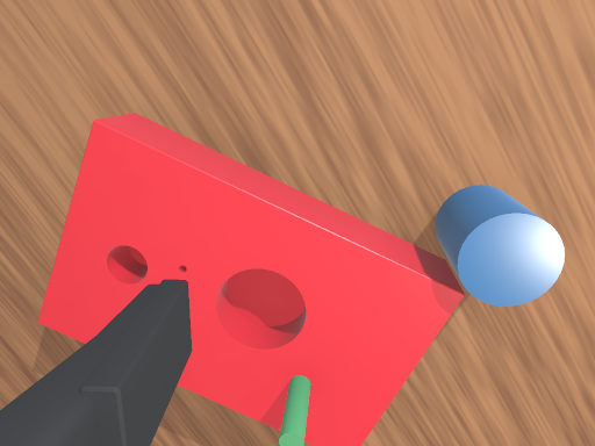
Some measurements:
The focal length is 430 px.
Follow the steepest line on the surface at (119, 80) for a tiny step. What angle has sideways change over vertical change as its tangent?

90 deg

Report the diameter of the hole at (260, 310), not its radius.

5.1 cm

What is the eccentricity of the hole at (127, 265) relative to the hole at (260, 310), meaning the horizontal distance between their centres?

7.9 cm

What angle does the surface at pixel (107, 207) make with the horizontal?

0 deg

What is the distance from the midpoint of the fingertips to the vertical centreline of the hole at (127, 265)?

14.0 cm

